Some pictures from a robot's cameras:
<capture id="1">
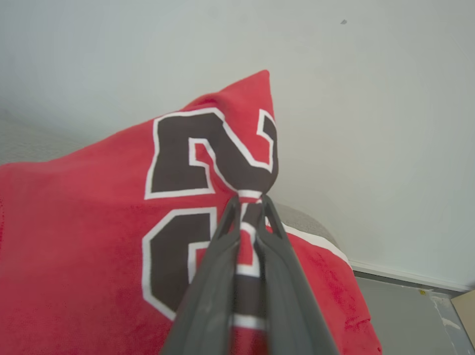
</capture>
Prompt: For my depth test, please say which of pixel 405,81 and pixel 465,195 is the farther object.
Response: pixel 465,195

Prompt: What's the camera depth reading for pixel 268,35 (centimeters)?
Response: approximately 30.5 centimeters

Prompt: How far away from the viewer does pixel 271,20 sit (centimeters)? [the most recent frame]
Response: approximately 29.4 centimeters

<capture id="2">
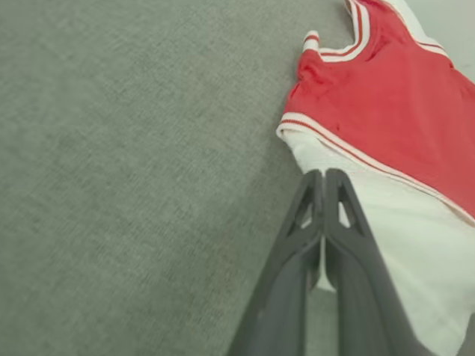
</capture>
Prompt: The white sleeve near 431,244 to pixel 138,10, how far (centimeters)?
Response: approximately 19.7 centimeters

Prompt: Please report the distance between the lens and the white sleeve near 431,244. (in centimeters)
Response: approximately 16.4 centimeters

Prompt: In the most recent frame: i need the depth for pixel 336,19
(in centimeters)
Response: approximately 31.1 centimeters

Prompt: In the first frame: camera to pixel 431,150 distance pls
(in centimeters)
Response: approximately 38.2 centimeters

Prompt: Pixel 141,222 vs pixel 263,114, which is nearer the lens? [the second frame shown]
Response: pixel 141,222

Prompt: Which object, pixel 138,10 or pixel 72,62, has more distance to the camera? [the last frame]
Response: pixel 138,10

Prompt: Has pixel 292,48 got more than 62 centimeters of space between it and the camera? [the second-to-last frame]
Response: no

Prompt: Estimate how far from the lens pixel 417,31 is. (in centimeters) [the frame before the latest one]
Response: approximately 28.4 centimeters

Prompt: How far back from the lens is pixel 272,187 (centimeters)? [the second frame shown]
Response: approximately 18.8 centimeters

